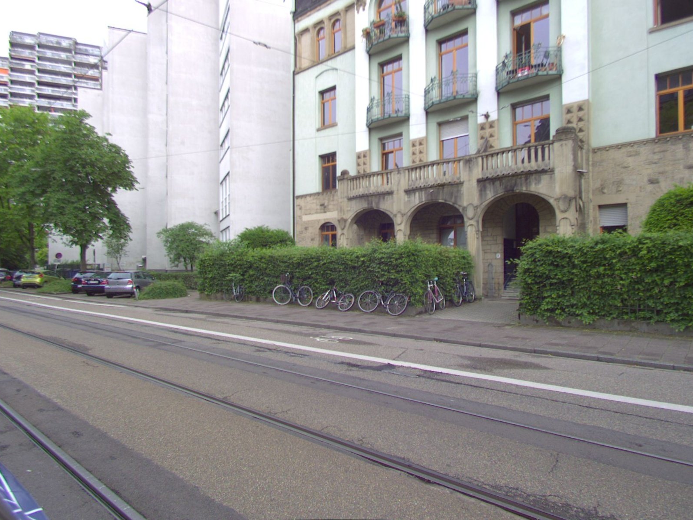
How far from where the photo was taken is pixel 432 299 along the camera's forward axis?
13.1m

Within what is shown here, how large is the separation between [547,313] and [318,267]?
7.49 m

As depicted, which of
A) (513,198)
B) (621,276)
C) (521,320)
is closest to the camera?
(621,276)

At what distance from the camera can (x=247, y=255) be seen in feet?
57.9

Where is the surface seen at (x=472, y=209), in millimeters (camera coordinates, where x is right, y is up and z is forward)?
(4497, 1748, 15459)

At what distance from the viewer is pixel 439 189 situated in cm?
1623

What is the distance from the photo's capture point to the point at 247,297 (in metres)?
17.5

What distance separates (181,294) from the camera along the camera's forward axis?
23210 mm

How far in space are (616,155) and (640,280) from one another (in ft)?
23.5

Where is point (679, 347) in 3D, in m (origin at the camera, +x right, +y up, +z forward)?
(5.71, -1.46, 7.50)

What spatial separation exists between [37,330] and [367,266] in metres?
8.92

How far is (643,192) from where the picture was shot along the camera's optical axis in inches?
549

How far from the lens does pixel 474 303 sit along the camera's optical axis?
14852 mm

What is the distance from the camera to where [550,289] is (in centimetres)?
1011

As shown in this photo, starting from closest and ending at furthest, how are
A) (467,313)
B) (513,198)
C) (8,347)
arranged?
1. (8,347)
2. (467,313)
3. (513,198)

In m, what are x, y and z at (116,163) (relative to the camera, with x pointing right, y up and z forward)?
(-17.56, 7.19, 32.74)

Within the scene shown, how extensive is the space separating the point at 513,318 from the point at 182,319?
31.5 ft

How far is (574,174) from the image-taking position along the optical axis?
13385mm

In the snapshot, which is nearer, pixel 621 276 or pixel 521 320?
pixel 621 276

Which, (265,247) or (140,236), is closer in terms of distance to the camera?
(265,247)

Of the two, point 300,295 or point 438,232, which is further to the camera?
point 438,232

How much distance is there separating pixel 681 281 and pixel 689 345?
1493 millimetres

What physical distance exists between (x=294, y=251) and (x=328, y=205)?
7.13 m
